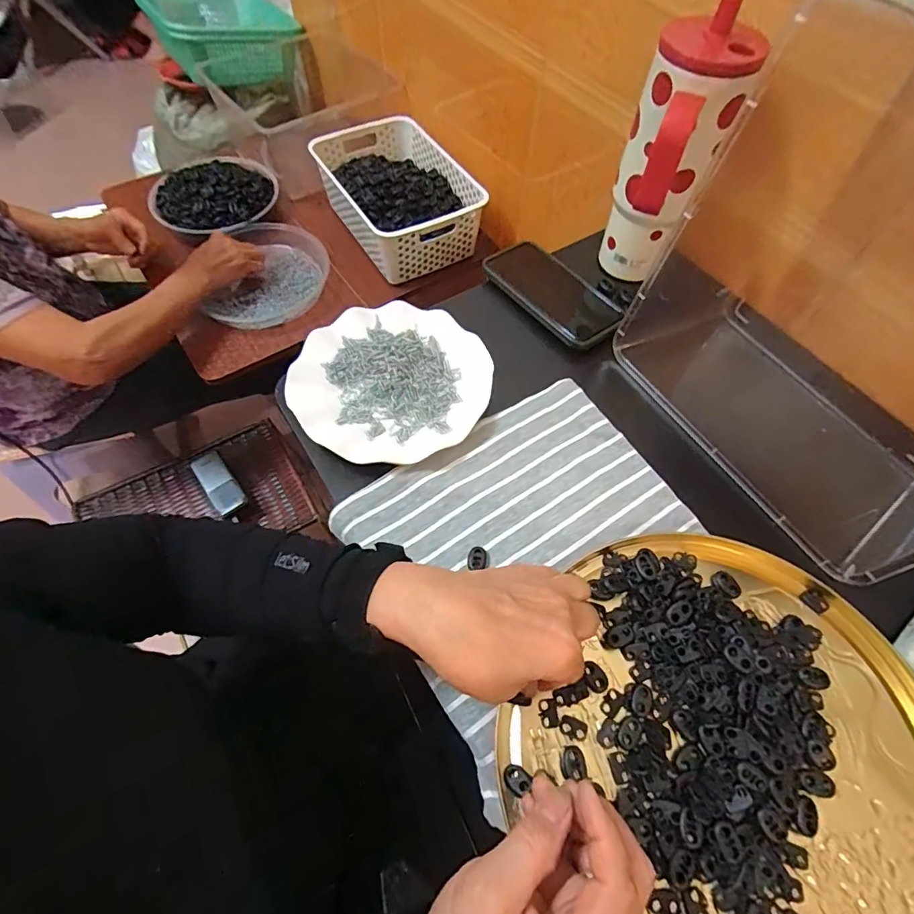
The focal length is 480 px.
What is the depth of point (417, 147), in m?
0.825
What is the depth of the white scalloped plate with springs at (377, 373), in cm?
46.1
